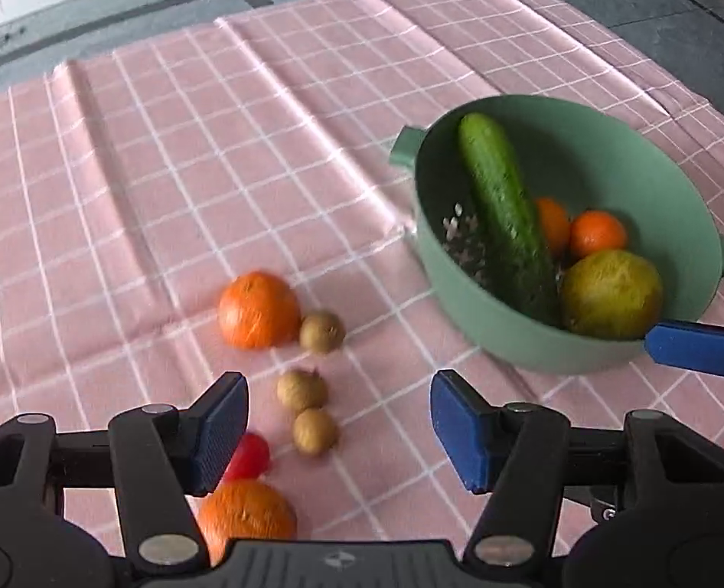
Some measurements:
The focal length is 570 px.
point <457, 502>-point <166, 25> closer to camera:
point <457, 502>
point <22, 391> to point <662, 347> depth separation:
10.6 cm
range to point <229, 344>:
32.5 cm
